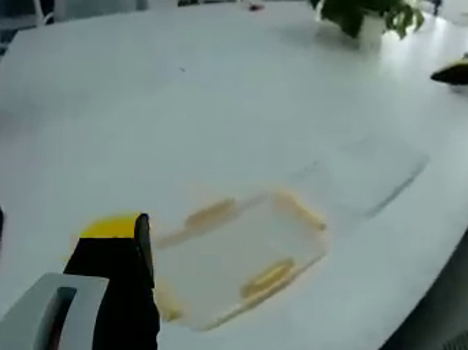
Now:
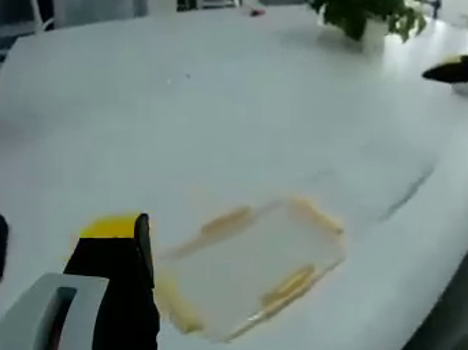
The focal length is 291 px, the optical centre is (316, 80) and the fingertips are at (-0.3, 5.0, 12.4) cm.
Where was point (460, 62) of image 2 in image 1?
out of view
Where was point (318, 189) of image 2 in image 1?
[305, 184]
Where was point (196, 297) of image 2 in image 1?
[177, 287]
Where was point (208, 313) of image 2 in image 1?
[188, 302]
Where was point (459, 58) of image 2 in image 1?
[466, 58]
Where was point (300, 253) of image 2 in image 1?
[281, 247]
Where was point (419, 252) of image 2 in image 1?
[407, 250]
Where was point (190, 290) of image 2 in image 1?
[172, 280]
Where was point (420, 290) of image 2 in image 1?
[406, 288]
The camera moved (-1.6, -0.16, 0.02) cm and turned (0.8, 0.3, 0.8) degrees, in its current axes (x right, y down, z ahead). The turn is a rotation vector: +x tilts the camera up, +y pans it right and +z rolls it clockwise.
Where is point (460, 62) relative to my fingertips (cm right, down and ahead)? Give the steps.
Match in image 1: out of view, so can't triangulate
Depth ≈ 29.4 cm
Right of the camera ≈ 16.0 cm
Down from the camera ≈ -2.0 cm
Offset = (right, down, depth) - fingertips = (16.0, -2.0, 29.4) - (-0.3, 5.0, 12.4) = (16.3, -7.0, 17.0) cm
If I closed now, would that point be between the fingertips? no
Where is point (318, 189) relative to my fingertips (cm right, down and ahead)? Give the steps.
Match in image 1: (305, 184)
Lens distortion: small
Without the rotation = (305, 184) rotated by (-0.8, -0.3, -0.8) degrees = (305, 189)
Disparity in x = 305 - 318 = -13 px
Pixels from centre = 305 - 316 = -11 px
Depth = (focal length * move right - pixels from centre * move ahead) / disparity = (291 * (-1.6) - (-11) * 0.02) / (-13) = (-465.6 - (-0.22)) / (-13) = -465.38 / (-13) = 35.8 cm
Right of the camera ≈ 0.3 cm
Down from the camera ≈ 14.1 cm
Offset = (right, down, depth) - fingertips = (0.3, 14.1, 35.8) - (-0.3, 5.0, 12.4) = (0.6, 9.1, 23.4) cm
If I closed now, would that point be between the fingertips? no
